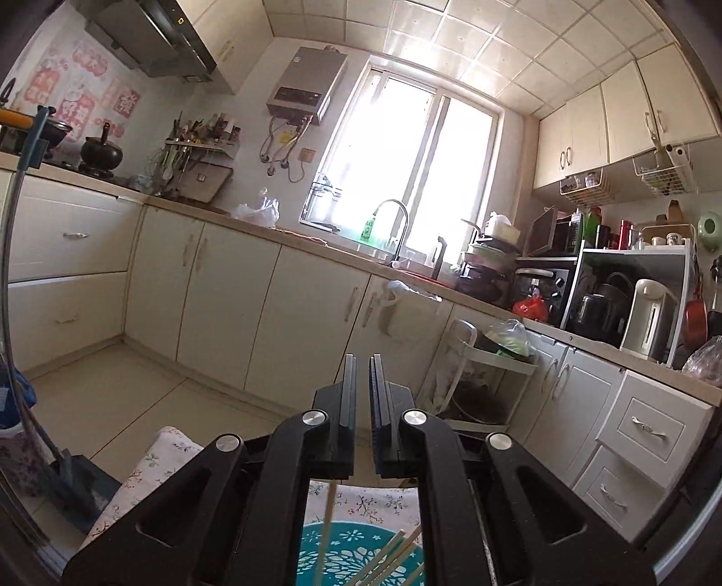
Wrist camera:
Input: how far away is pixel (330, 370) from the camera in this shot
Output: ~45 inches
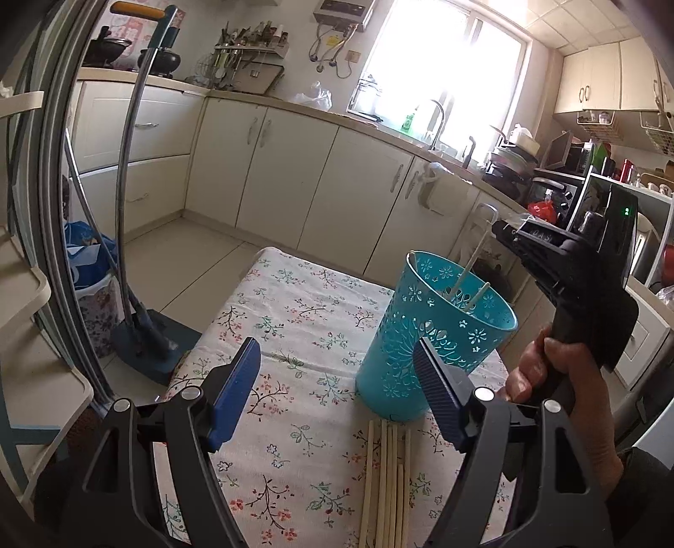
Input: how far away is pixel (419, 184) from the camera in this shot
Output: ~45 inches
